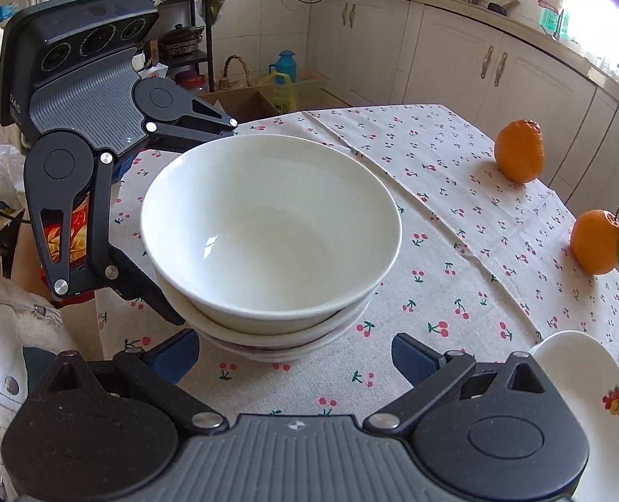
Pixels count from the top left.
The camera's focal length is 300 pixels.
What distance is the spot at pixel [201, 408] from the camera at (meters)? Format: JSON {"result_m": 0.059}
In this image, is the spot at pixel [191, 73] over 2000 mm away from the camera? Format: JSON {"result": false}
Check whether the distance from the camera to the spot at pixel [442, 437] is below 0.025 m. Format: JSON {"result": false}
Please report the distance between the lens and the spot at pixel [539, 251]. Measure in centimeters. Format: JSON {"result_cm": 26.8}
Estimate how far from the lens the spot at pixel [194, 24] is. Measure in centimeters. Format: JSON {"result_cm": 116.5}
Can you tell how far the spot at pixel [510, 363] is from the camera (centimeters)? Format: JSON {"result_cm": 7.4}
